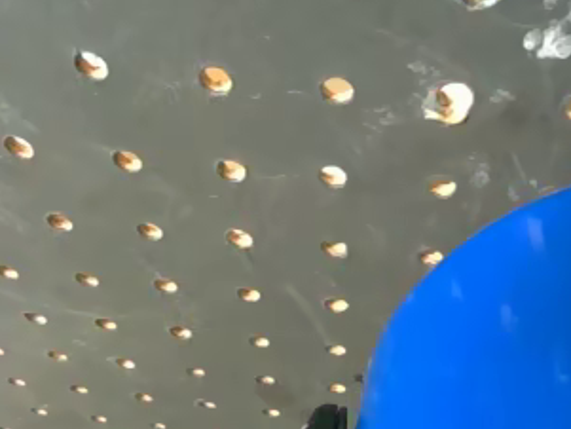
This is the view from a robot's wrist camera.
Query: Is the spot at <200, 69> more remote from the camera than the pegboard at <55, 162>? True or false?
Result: false
